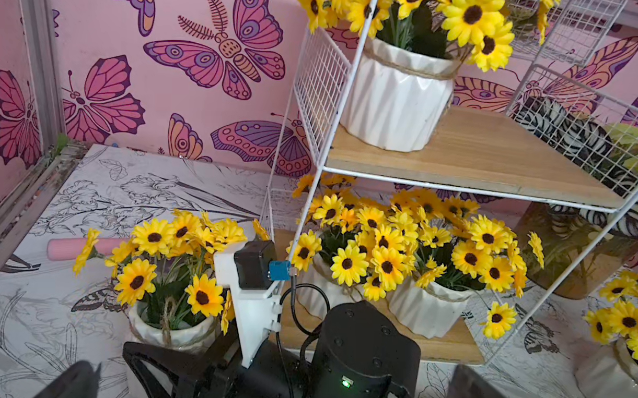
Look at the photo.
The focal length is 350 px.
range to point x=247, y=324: 0.275m
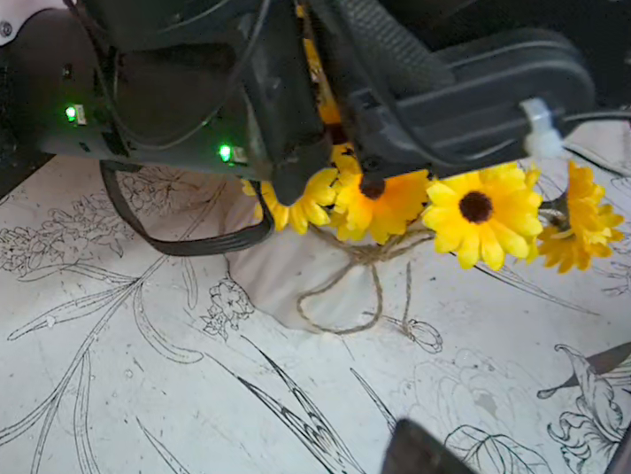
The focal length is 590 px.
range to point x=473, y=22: 0.170m
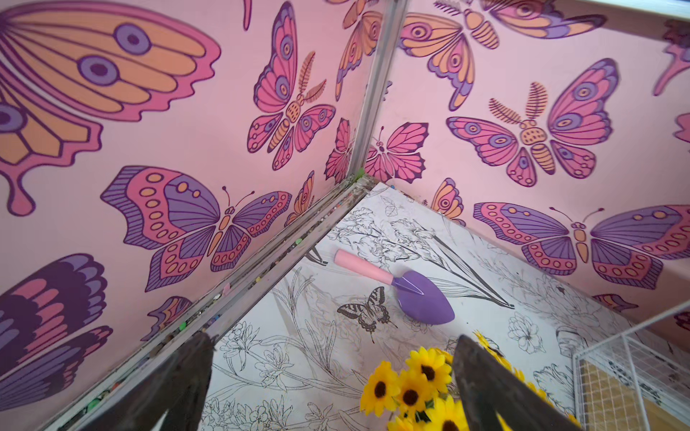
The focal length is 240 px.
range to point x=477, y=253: 0.500m
